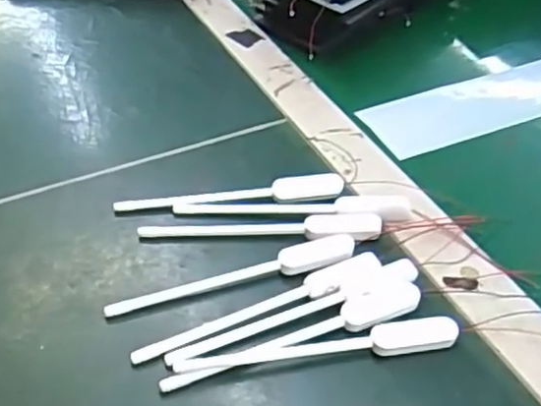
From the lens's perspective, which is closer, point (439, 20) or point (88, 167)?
point (88, 167)

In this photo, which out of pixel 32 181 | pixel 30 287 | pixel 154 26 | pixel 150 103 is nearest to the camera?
pixel 30 287

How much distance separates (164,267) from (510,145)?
251 mm

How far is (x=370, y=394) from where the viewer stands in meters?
0.333

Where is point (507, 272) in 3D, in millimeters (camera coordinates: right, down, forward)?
(133, 39, 393)

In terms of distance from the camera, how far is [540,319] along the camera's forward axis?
0.366m

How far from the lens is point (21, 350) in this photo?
1.155 feet

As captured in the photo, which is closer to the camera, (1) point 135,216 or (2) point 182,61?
(1) point 135,216

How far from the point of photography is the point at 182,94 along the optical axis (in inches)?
20.25

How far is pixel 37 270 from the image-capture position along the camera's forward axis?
38.8 cm

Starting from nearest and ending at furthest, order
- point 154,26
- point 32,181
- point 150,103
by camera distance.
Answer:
point 32,181
point 150,103
point 154,26

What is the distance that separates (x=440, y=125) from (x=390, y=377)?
11.30 inches

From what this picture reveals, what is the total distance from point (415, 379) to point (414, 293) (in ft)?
0.163

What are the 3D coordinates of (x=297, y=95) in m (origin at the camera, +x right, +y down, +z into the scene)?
(0.020, -0.083, 0.520)

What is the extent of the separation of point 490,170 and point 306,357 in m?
0.196

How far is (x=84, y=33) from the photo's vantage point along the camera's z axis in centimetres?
57.6

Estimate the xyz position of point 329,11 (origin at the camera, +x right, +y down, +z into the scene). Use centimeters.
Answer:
(4.5, -14.9, 52.0)

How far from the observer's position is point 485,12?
2.178 ft

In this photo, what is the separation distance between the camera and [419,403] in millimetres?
331

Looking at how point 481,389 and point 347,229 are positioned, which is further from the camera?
point 347,229

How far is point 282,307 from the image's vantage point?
1.194 ft

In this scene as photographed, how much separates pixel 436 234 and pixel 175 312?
161mm

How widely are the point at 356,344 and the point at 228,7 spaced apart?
0.370 metres
